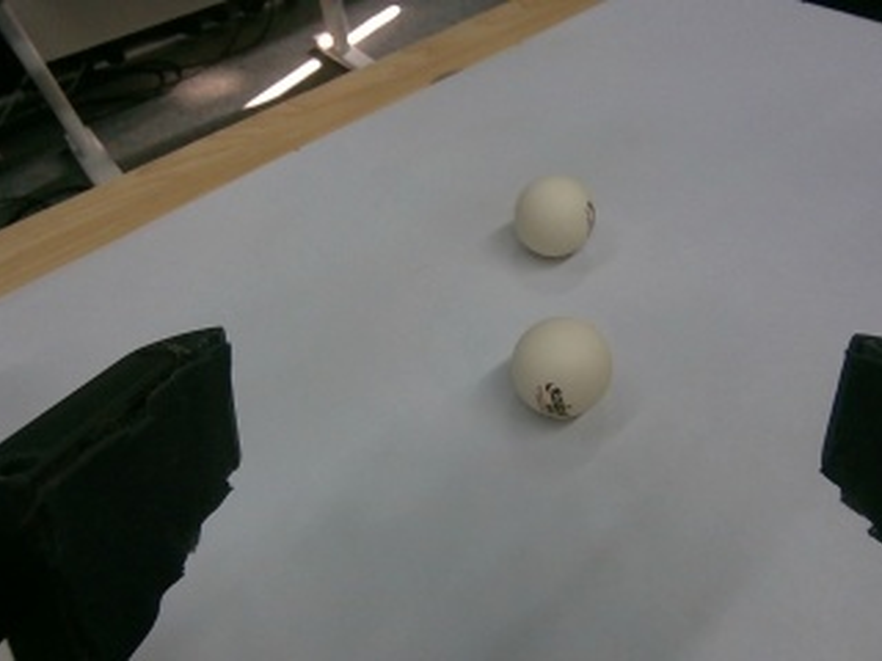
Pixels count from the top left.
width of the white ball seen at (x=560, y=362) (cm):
4
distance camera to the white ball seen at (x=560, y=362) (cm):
23
